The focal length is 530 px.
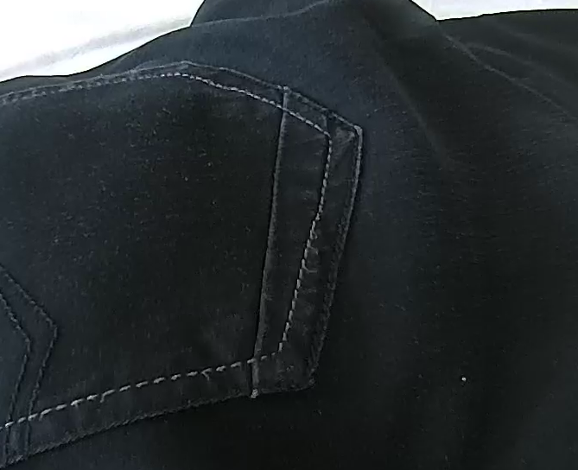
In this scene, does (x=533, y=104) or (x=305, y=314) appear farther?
(x=533, y=104)

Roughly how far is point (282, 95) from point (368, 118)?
28 mm

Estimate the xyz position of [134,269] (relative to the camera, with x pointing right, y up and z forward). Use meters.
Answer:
(-0.038, -0.008, 0.129)

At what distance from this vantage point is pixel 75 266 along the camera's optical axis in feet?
0.415

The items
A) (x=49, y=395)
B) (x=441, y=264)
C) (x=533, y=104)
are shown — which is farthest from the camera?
(x=533, y=104)

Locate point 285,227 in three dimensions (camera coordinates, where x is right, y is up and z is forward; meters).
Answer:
(-0.001, 0.002, 0.146)

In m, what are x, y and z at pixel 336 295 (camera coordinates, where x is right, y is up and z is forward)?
(0.012, -0.015, 0.138)

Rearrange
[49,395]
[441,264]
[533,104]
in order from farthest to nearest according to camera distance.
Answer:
[533,104] → [441,264] → [49,395]

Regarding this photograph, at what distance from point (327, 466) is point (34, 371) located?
72 millimetres

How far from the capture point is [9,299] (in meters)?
0.120

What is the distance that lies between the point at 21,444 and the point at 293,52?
15.1cm

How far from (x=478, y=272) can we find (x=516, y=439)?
4.8cm

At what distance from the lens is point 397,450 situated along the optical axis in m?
0.120

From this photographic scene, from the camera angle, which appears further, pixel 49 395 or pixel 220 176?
pixel 220 176

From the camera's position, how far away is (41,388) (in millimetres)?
109

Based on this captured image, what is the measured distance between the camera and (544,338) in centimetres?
14.7

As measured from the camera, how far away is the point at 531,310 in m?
0.151

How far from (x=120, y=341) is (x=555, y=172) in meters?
0.162

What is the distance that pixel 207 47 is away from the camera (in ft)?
0.603

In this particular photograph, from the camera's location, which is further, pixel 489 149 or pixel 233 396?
pixel 489 149

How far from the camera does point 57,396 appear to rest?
10.8cm

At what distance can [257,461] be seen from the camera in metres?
0.110
